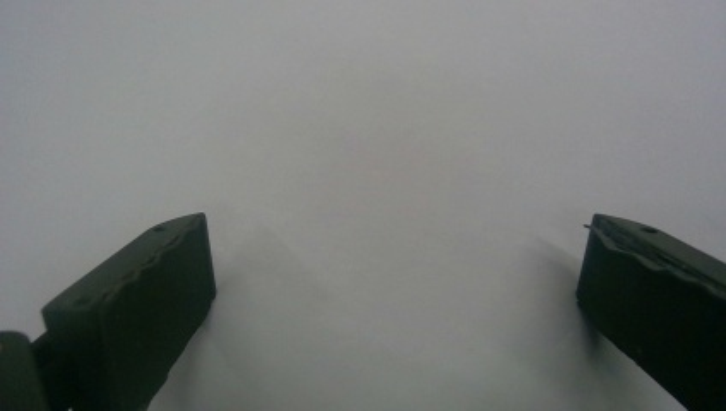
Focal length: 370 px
Prompt: the depth at the spot at pixel (550, 144)?
(A) 53 mm
(B) 113 mm
Response: B

Prompt: Could you tell me how far apart the spot at pixel (432, 283) and the spot at pixel (550, 144) really are?
(A) 31 mm
(B) 57 mm
Response: B

Prompt: What is the depth separation between the spot at pixel (379, 362) and the spot at pixel (456, 154), the farther of the two (mm)? Roughly is fine.
Response: 24 mm

Prompt: From this vantage point, how far off is the spot at pixel (283, 302)?
(A) 155 mm
(B) 95 mm
(C) 36 mm
(D) 59 mm
Response: B

Prompt: If I drew a straight line from the spot at pixel (283, 302) to the spot at pixel (456, 154), how long would it be?
(A) 176 mm
(B) 66 mm
(C) 107 mm
(D) 288 mm
Response: B

